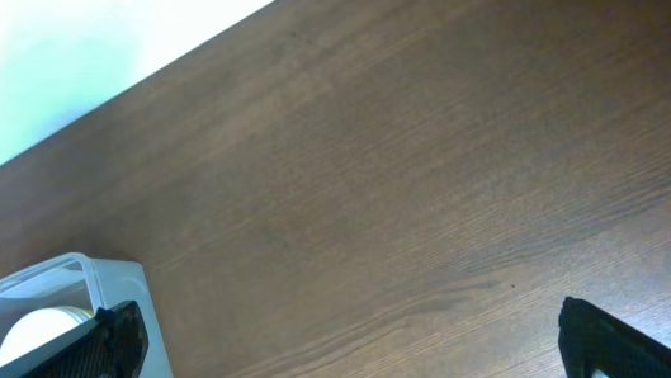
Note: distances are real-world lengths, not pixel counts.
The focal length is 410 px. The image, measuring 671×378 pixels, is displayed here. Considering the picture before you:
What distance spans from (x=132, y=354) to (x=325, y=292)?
0.363m

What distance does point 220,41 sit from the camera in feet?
1.730

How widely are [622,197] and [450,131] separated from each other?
177mm

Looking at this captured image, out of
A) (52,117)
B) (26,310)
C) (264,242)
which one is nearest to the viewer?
(264,242)

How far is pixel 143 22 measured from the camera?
0.470 metres

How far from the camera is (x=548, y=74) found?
0.427 meters

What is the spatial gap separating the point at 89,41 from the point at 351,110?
0.309 m

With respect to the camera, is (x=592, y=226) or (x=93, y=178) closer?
(x=592, y=226)

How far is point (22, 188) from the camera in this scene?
1.843 ft

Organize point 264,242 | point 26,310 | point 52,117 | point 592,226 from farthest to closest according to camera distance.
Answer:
point 52,117 → point 26,310 → point 264,242 → point 592,226

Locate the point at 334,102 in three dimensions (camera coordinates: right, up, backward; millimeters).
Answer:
(-1, 102, -478)

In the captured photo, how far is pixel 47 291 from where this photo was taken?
1.582 ft

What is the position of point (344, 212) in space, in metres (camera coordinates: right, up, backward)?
(0.010, -0.025, -0.455)

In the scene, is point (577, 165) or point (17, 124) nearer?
point (577, 165)

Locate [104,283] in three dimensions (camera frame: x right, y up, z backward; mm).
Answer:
(-231, -95, -418)

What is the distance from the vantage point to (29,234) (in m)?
0.547

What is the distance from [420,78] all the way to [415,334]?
0.903ft

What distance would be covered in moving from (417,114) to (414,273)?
172mm

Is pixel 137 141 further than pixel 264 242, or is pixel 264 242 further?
pixel 137 141

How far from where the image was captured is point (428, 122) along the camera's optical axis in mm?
449

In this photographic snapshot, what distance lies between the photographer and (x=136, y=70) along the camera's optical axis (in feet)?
1.740

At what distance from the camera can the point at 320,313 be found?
1.459ft
